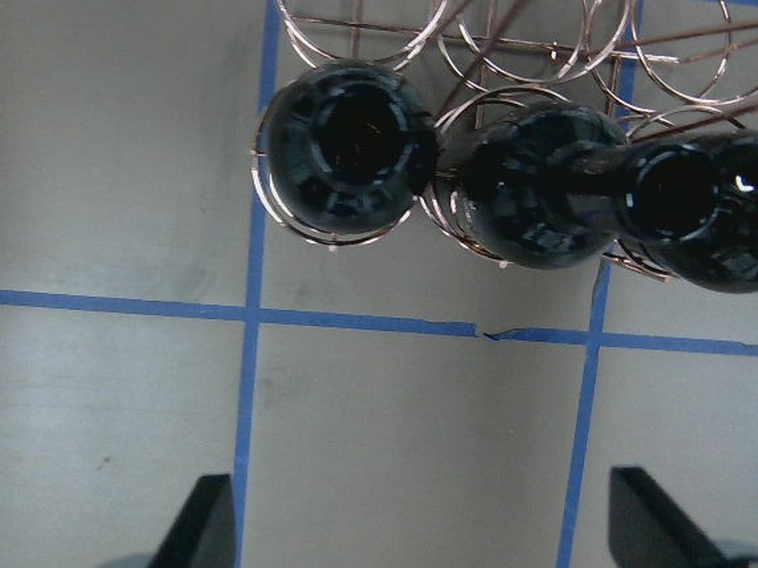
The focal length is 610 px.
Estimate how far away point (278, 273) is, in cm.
41.6
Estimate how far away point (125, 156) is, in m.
0.402
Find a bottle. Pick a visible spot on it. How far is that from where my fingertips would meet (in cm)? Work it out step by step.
Where the fingertips would meet: at (417, 483), depth ≈ 16.0 cm
Bottle: at (505, 196), depth ≈ 24.7 cm
Forward = object depth − fingertip depth = 24.7 − 16.0 = 8.7 cm
Right of the fingertips ≈ 4.1 cm
Down from the fingertips ≈ -8.3 cm
Distance = √(forward² + right² + down²) = √(8.7² + 4.1² + (-8.3)²) = 12.7 cm
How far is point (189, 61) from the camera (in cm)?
39.7
